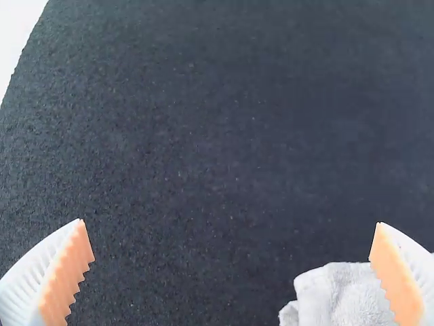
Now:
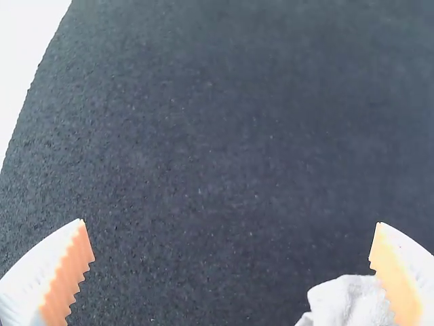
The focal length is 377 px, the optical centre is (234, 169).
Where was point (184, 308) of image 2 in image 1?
[163, 293]
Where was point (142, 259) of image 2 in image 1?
[121, 243]
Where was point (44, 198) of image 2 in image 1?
[25, 183]
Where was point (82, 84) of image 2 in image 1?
[64, 68]
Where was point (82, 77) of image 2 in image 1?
[64, 61]
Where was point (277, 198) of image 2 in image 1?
[258, 181]
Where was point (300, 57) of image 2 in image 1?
[284, 39]
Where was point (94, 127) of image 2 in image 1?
[75, 111]
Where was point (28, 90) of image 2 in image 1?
[11, 75]
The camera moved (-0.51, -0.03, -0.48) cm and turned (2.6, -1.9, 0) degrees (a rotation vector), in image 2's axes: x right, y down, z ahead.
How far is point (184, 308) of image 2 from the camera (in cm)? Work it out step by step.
In image 1: (163, 293)
Lens distortion: too large to triangulate
Estimated depth: about 22.2 cm
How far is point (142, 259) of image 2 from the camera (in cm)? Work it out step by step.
In image 1: (121, 243)
Lens distortion: too large to triangulate
Estimated depth: about 23.6 cm
